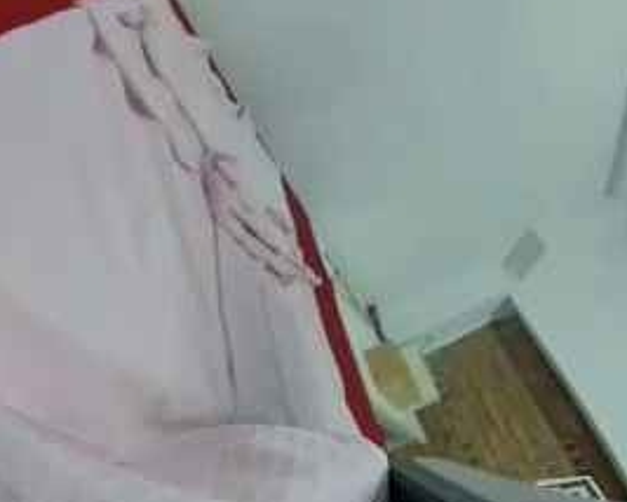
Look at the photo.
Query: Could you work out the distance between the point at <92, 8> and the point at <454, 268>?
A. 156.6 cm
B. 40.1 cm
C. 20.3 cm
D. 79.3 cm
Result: A
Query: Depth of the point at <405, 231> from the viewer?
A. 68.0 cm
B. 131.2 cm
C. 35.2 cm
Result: B
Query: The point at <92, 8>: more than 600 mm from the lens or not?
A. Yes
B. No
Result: B
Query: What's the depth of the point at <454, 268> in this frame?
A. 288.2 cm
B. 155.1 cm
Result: B
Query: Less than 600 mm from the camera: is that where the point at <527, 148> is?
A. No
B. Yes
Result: A
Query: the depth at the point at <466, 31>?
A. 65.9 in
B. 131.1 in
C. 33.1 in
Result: C
